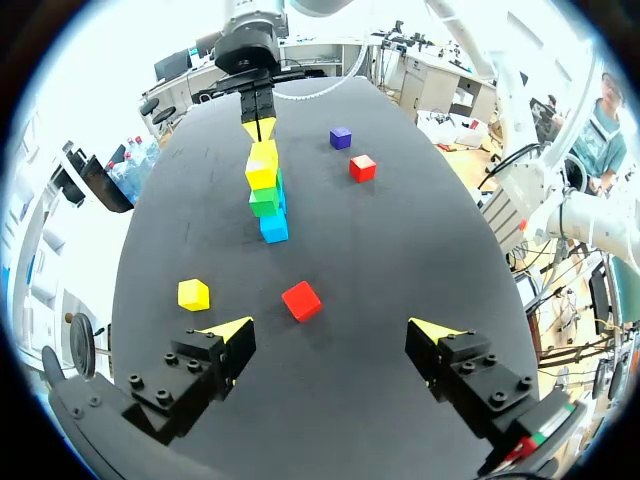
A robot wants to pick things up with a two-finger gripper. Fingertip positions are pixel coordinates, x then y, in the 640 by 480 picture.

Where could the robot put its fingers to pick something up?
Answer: [[244, 187], [286, 179]]

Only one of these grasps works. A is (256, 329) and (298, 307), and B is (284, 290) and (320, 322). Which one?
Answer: B

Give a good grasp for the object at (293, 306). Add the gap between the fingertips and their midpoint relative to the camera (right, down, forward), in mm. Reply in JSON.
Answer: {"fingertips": [[283, 317], [322, 291]], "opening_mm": 52, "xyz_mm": [-29, 66, 224]}

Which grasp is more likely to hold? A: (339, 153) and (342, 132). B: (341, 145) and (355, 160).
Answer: A

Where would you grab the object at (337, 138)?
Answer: [[328, 145], [351, 138]]

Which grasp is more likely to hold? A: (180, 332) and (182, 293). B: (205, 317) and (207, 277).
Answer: B

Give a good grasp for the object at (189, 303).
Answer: [[197, 325], [205, 272]]

